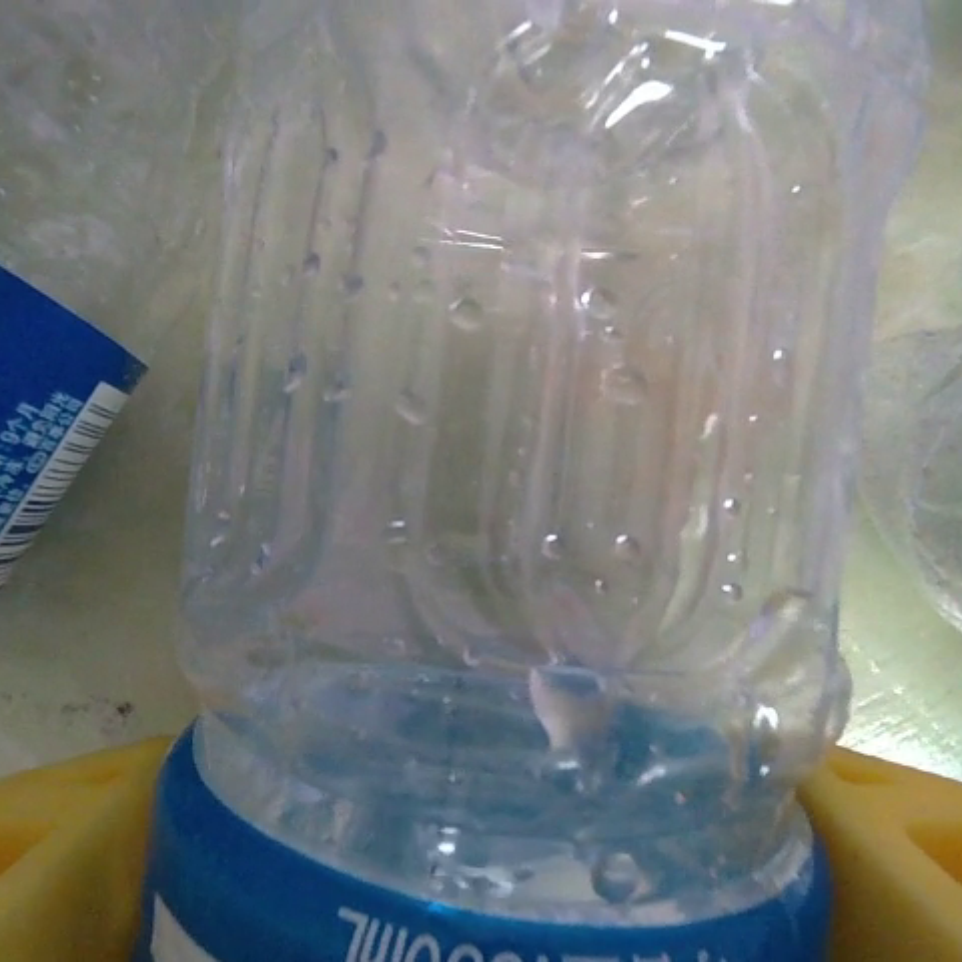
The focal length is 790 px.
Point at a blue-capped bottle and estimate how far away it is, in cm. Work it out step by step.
Pixel: (526, 451)
Opposite edges: (197, 443), (845, 513)
Apparent size = sqrt((845 - 197)**2 + (513 - 443)**2) = 652 px
Actual size ~ 9.4 cm
Depth = focal length * actual size / apparent size = 790 * 9.4 / 652 = 11.4 cm
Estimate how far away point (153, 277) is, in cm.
10.7
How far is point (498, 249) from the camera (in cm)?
11.2
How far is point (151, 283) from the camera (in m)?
0.107
